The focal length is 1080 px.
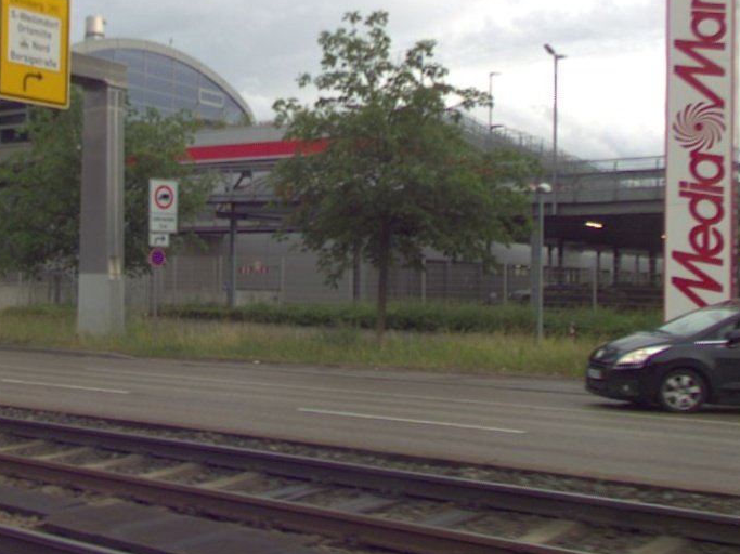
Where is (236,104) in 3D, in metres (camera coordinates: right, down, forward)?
(-9.80, -12.34, 78.62)

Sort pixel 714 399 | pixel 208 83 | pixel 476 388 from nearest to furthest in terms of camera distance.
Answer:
1. pixel 714 399
2. pixel 476 388
3. pixel 208 83

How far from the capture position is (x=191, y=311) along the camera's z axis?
133 feet

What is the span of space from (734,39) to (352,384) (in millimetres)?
9757

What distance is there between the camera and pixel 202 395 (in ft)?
51.9

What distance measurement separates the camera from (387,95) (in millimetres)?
25402

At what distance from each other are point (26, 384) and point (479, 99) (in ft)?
45.3

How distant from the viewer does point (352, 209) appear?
25.1 m

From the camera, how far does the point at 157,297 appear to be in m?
38.9

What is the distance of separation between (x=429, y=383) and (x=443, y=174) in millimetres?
7031

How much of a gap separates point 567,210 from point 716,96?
14.5m

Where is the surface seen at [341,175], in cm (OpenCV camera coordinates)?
(-65, -212, 2345)

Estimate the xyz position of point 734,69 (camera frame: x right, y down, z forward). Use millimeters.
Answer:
(6735, -3832, 21845)

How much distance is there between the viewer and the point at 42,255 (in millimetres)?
30056

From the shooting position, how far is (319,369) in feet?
73.8

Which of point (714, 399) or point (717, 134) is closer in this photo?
point (714, 399)

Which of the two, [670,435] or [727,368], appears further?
[727,368]

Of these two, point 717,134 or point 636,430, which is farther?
point 717,134

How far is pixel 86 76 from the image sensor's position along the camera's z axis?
26.0 m

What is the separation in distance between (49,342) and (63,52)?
711cm

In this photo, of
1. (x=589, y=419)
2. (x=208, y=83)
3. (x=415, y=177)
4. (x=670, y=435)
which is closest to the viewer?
(x=670, y=435)

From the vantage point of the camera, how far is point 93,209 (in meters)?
27.0

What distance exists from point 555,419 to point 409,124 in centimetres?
1337
